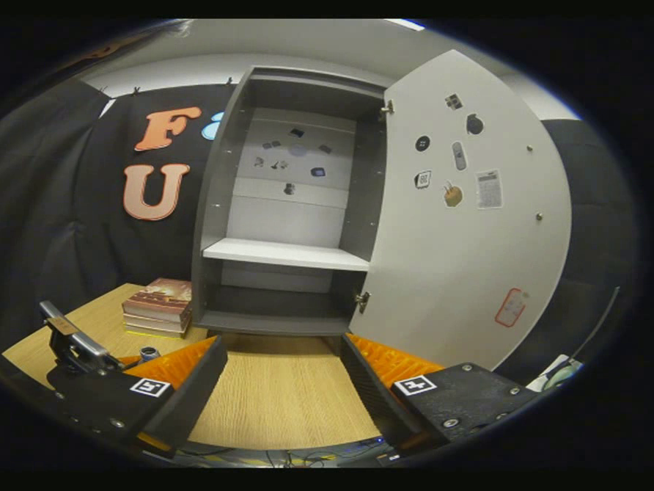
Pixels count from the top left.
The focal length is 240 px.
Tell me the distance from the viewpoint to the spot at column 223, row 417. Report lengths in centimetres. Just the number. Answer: 28.6
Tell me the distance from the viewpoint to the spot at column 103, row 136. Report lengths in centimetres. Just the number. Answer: 58.9
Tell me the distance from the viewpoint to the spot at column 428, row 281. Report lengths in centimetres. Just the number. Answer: 32.9
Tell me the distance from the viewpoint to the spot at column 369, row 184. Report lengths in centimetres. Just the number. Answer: 62.5
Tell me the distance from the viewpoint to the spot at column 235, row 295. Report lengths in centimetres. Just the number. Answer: 70.3
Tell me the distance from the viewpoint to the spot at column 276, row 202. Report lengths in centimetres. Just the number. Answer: 74.8
